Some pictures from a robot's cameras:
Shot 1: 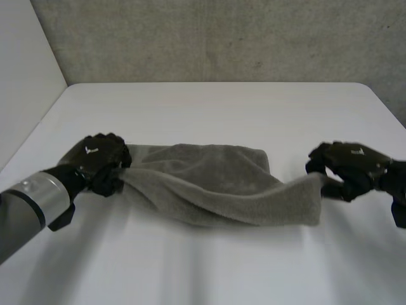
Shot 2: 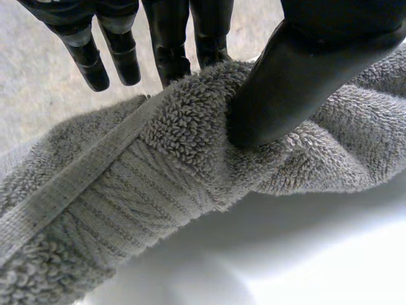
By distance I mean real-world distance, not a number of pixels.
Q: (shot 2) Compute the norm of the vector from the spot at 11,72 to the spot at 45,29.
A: 121 mm.
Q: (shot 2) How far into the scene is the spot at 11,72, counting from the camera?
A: 547 mm.
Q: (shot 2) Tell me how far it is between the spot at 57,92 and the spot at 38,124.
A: 92 mm.
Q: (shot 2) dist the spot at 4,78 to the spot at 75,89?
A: 141 mm.
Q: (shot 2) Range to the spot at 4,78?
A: 545 mm.
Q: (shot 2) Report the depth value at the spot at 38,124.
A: 603 mm.
